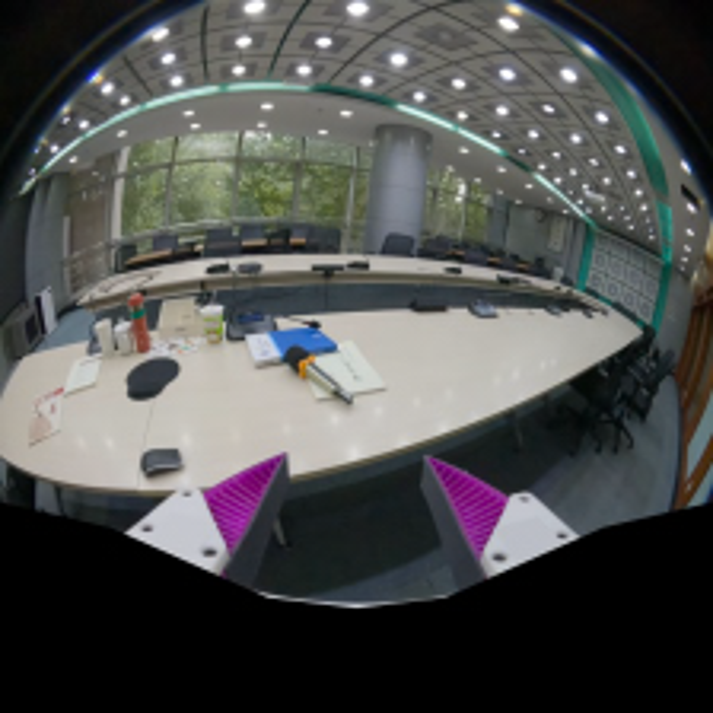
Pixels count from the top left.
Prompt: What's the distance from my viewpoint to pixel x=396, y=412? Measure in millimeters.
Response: Around 731 millimeters.

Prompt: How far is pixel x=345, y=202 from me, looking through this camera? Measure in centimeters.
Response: Looks like 568 centimeters.

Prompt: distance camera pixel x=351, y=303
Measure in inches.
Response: Looks like 120 inches.

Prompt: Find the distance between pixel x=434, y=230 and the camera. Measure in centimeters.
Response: Pixel x=434, y=230 sits about 691 centimeters away.

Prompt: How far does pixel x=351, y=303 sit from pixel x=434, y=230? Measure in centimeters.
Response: They're about 528 centimeters apart.

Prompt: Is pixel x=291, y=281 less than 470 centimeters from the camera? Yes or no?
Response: yes

